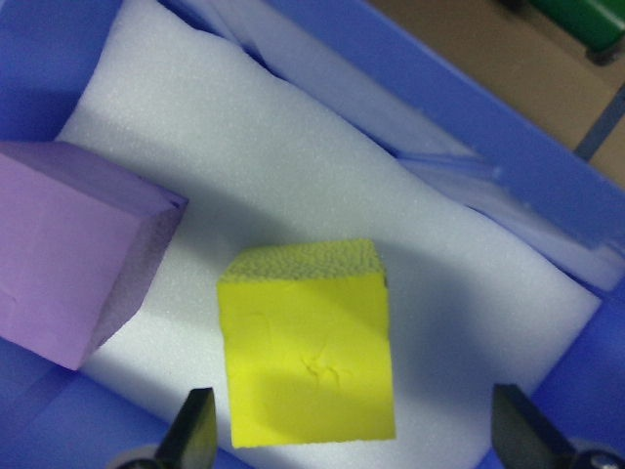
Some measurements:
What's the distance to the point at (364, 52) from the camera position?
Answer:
9.7 centimetres.
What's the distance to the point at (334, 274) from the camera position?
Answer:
15.7 centimetres.
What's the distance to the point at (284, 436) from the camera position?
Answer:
16.2 centimetres.
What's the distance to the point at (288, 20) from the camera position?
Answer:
9.8 centimetres.
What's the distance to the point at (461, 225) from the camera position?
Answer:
21.0 centimetres.
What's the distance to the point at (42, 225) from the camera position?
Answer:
14.9 centimetres.
